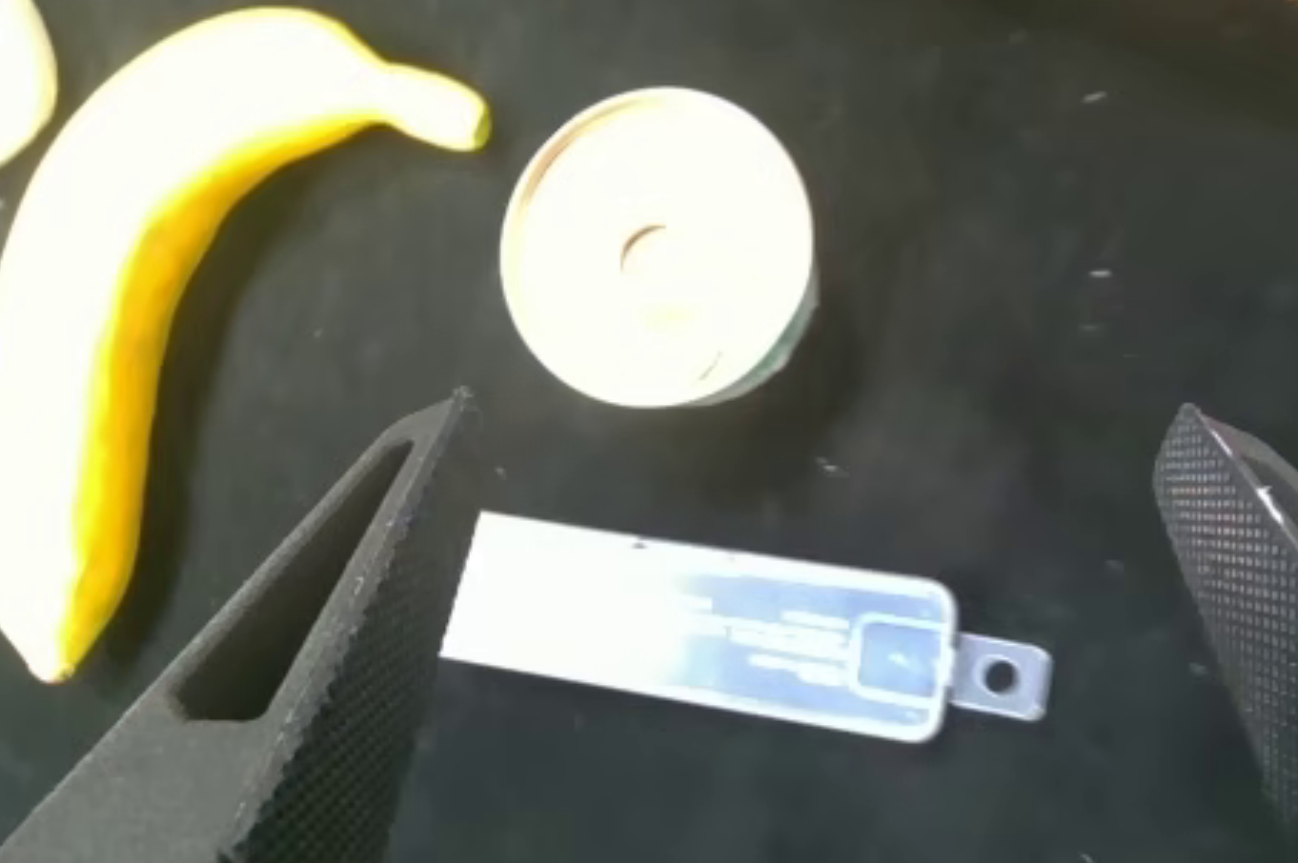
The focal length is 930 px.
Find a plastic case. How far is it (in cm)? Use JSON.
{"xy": [699, 621], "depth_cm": 21.2}
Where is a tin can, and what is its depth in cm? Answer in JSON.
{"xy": [659, 247], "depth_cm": 19.3}
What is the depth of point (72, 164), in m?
0.223
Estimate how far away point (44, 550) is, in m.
0.223
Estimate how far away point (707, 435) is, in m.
0.224
